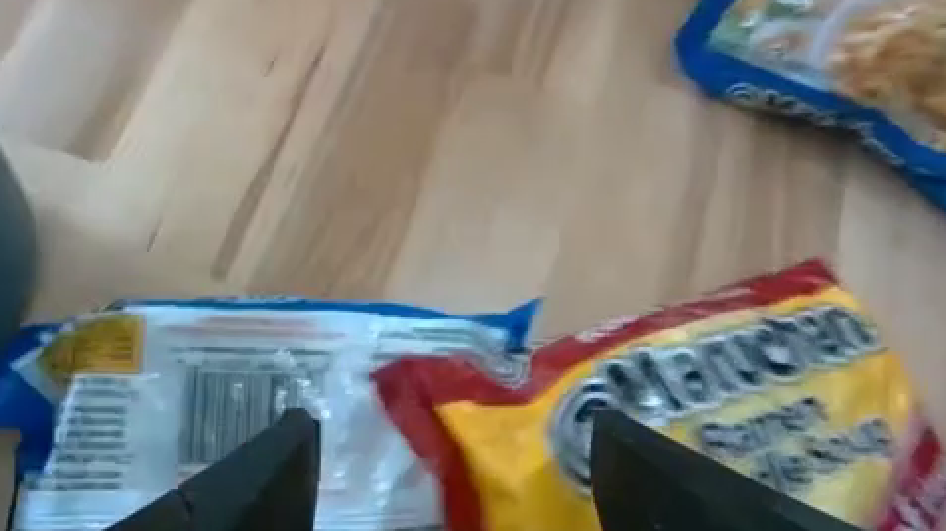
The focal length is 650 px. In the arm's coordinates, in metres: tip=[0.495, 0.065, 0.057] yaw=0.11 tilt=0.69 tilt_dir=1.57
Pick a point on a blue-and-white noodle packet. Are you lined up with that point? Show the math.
Blue-and-white noodle packet: at (233, 413)
Where the gripper would land, going straight down: (456, 447)
Gap right in the image ~ -0.044 m
Gap up in the image ~ 0.011 m
Image right, in the arm's axes = (cos(yaw), sin(yaw)) = (cos(0.11), sin(0.11)) = (0.994, 0.110)
Image up, in the arm's axes = (-sin(yaw), cos(yaw)) = (-0.110, 0.994)
Move = gap right * image right + gap up * image up = -0.044 * (0.994, 0.110) + 0.011 * (-0.110, 0.994) = (-0.045, 0.006) m
New position = tip + move = (0.495, 0.065) + (-0.045, 0.006) = (0.450, 0.071) m
Length of the move = sqrt((-0.045)**2 + 0.006**2) = 0.045 m
Lined up (within 0.02 m)? 0.045 >= 0.02, so no
